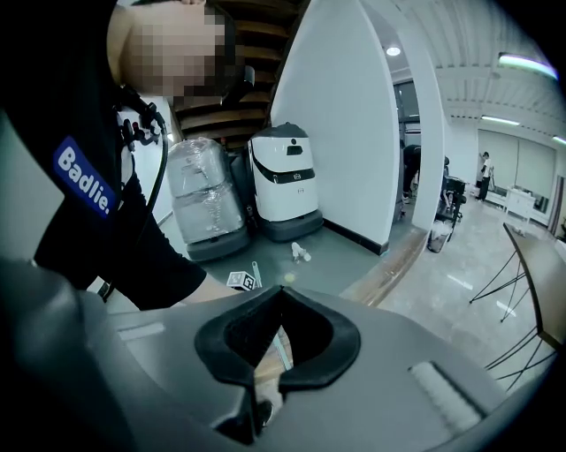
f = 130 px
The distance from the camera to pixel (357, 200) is 102 cm.
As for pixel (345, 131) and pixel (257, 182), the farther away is pixel (257, 182).
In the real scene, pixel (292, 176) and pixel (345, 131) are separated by 57 cm, point to point.
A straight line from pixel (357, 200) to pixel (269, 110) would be 167 cm long.
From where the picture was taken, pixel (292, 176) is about 113 cm away.
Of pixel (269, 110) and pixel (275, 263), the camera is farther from pixel (269, 110).
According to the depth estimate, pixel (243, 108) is 144 cm from the camera.
